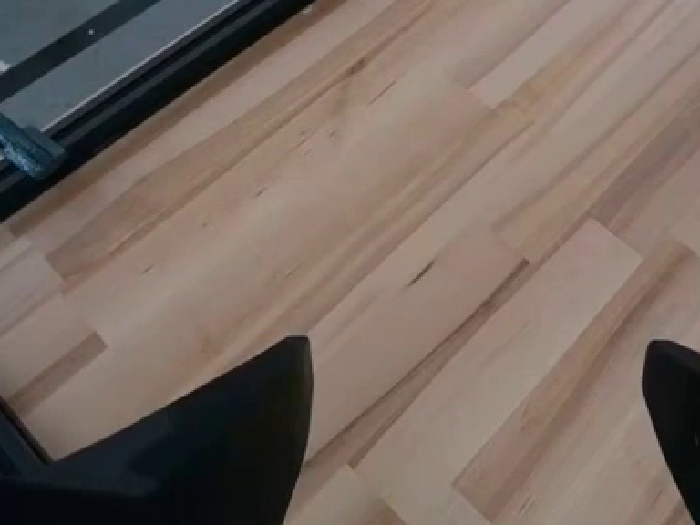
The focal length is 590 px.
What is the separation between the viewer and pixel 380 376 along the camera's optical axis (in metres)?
0.33

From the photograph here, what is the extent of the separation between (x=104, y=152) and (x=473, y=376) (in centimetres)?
27.3

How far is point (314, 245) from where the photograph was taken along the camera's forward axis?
366mm

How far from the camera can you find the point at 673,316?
0.33 metres

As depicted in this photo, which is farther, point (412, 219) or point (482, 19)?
point (482, 19)

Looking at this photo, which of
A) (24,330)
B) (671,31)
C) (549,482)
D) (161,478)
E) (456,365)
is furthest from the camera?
(671,31)

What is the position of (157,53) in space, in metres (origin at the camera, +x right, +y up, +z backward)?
(-0.124, 0.137, -0.410)

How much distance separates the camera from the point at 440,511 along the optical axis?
30.0 cm

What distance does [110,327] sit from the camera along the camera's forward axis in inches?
14.07

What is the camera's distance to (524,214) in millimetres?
361

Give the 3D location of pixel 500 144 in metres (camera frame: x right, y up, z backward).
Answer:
(0.100, 0.078, -0.382)

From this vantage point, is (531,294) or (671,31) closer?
(531,294)

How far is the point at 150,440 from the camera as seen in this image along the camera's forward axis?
0.07 meters

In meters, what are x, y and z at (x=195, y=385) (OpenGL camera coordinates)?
(-0.083, -0.068, -0.339)

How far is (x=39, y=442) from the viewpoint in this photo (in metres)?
0.34

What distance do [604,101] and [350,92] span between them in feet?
0.57

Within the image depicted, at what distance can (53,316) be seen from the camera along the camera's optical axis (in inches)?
14.30

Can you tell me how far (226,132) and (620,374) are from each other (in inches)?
11.40

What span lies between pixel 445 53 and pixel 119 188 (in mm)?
235

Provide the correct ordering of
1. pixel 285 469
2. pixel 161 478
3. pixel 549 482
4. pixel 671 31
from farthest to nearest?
1. pixel 671 31
2. pixel 549 482
3. pixel 285 469
4. pixel 161 478

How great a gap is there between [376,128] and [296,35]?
0.323 feet

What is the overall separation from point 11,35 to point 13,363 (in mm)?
231

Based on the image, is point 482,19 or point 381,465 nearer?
point 381,465
